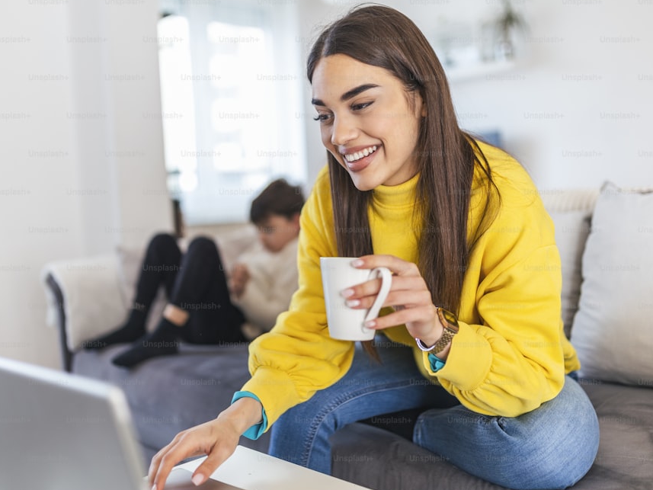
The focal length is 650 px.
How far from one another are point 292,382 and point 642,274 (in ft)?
2.75

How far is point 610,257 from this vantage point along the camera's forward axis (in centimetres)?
151

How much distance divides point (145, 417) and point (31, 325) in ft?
3.36

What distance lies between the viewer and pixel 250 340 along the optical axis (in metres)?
2.33

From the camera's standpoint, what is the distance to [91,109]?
2.80m

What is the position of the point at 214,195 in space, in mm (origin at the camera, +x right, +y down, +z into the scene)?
(-699, -309, 4042)

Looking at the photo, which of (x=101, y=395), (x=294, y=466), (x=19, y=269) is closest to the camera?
(x=101, y=395)

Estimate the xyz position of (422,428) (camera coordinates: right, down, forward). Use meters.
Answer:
(0.17, 0.33, 1.18)

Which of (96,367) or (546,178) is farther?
(546,178)

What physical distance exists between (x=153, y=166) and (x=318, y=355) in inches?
78.1

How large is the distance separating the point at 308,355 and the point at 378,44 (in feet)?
1.79

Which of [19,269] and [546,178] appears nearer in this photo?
[19,269]

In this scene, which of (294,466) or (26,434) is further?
(294,466)

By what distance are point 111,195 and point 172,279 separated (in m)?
0.65

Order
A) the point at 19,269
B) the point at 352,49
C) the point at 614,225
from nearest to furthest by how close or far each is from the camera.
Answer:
the point at 352,49 < the point at 614,225 < the point at 19,269

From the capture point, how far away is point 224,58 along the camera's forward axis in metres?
4.09

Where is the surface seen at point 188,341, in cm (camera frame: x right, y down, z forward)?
(-48, 34, 227)

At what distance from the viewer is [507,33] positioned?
359cm

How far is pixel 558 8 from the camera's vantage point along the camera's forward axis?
3.49 m

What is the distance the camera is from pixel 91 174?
2.82m

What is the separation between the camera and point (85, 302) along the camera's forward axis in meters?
2.31

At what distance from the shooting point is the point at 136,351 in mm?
2069

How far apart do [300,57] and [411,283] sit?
12.6 feet
